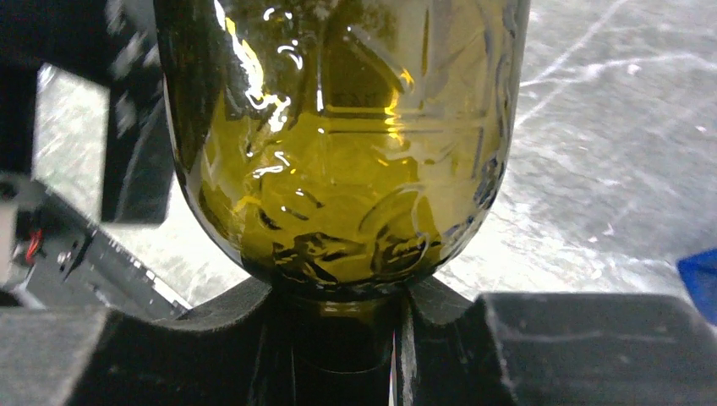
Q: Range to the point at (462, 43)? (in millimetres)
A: 70mm
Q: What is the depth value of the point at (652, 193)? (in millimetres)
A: 324mm
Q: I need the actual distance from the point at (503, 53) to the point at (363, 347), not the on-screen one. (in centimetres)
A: 8cm
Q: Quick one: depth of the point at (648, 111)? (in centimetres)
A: 32cm
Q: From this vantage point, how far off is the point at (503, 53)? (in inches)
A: 3in
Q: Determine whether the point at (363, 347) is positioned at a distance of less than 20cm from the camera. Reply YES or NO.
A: YES
